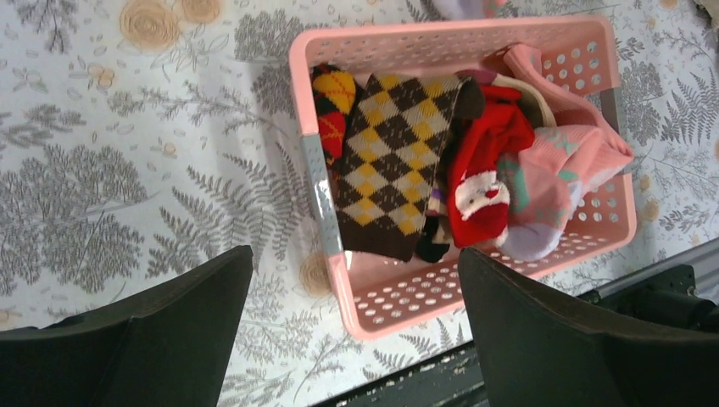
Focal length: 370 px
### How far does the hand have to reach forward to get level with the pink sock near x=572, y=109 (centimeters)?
19.9 cm

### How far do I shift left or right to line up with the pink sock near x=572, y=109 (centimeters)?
Right 19.5 cm

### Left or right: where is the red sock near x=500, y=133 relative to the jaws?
Right

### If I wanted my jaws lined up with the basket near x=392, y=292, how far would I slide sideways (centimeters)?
Right 2.9 cm

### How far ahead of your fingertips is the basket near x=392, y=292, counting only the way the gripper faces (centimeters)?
6.2 cm

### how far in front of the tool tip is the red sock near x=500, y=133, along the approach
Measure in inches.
6.9 in

